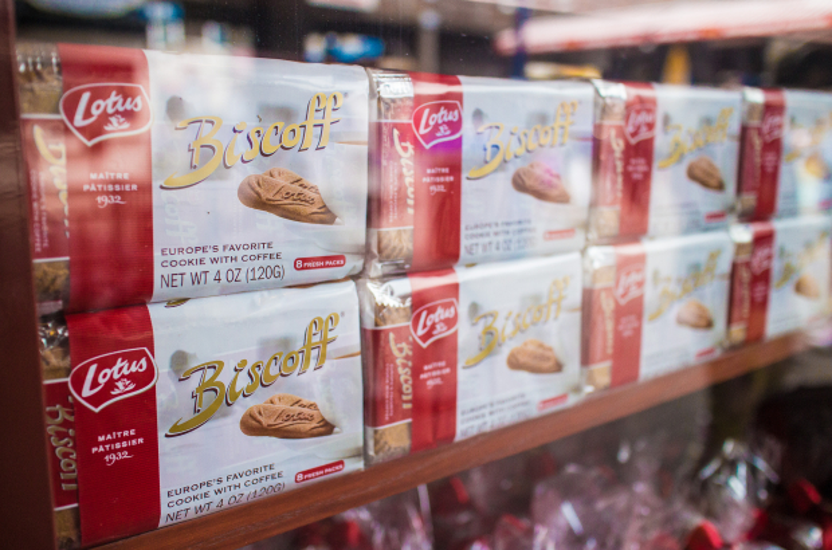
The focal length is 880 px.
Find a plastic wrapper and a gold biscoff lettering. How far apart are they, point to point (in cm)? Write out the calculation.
Plastic wrapper: pixel (191, 173), depth ≈ 32.7 cm
Gold biscoff lettering: pixel (254, 140), depth ≈ 33.9 cm
Offset across the image ≈ 2.6 cm
Depth offset = 33.9 - 32.7 = 1.2 cm
Straight-line distance = sqrt(offset across the image^2 + depth offset^2) = sqrt(2.6^2 + 1.2^2) = 2.9 cm
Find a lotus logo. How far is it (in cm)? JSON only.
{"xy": [106, 112], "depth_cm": 30.7}
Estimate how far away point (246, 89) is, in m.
0.336
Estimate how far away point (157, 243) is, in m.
0.324
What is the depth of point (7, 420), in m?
0.282
